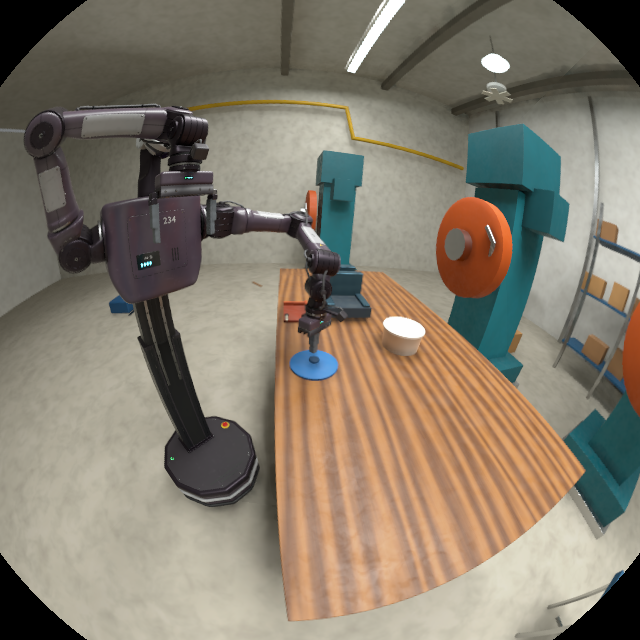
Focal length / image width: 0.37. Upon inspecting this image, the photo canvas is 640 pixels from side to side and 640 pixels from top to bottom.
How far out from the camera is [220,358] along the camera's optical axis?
2166 mm

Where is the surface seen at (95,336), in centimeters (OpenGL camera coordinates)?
(-298.8, -22.0, -217.2)

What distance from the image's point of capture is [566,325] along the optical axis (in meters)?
2.705

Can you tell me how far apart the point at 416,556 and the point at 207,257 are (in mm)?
6243

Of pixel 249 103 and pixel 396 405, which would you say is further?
pixel 249 103

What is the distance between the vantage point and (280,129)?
4.218m

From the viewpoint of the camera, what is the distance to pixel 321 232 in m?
4.017

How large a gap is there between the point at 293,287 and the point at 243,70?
20.605ft

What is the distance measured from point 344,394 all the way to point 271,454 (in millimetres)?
972

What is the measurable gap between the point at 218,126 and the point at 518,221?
19.777 feet

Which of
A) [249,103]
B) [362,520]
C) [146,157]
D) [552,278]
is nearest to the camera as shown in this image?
[362,520]

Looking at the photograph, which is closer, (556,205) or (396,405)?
(396,405)

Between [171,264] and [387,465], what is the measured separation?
736 mm

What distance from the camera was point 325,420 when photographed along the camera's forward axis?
587mm

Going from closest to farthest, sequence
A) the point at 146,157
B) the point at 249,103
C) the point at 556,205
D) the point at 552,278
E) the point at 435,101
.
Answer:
the point at 146,157 < the point at 556,205 < the point at 552,278 < the point at 249,103 < the point at 435,101

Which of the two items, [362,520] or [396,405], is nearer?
[362,520]

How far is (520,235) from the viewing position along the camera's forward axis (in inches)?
52.67

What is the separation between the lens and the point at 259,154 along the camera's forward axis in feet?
14.575

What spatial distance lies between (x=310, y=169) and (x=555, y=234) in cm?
508.9

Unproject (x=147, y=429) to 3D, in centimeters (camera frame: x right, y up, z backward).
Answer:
(-125.0, -79.4, -128.5)

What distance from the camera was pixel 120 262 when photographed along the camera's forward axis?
42.8cm

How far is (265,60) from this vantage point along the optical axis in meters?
2.968

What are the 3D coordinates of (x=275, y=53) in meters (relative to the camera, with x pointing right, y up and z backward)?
(-0.956, 5.728, -2.722)
